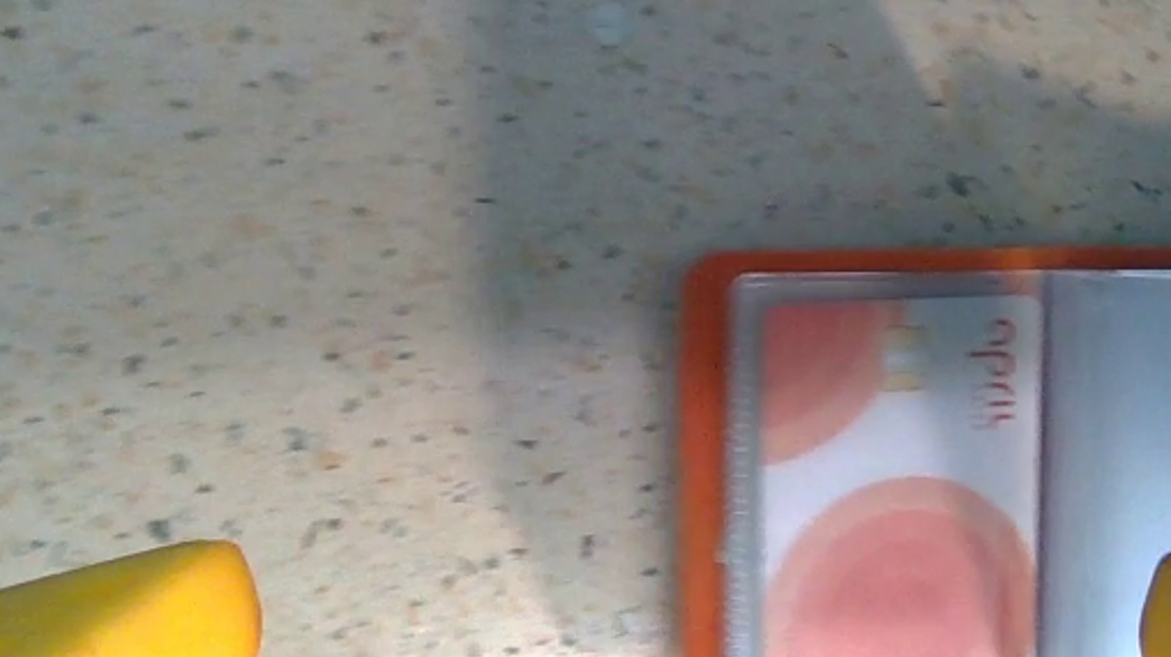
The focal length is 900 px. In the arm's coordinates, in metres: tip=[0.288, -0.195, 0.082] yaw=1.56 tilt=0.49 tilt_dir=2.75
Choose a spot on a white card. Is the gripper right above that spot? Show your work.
White card: pixel (893, 570)
Going straight down, the gripper lands at: (621, 448)
Gap right in the image ≈ 0.048 m
Gap up in the image ≈ -0.022 m
Image right, in the arm's axes = (cos(yaw), sin(yaw)) = (cos(1.56), sin(1.56)) = (0.011, 1.000)
Image up, in the arm's axes = (-sin(yaw), cos(yaw)) = (-1.000, 0.011)
Move = gap right · image right + gap up · image up = 0.048 · (0.011, 1.000) + (-0.022) · (-1.000, 0.011) = (0.023, 0.048) m
Target = tip + move = (0.288, -0.195) + (0.023, 0.048) = (0.311, -0.147) m
Distance to move = √(0.023² + 0.048²) = 0.053 m
Lined up (within 0.02 m)? 0.053 ≥ 0.02, so no
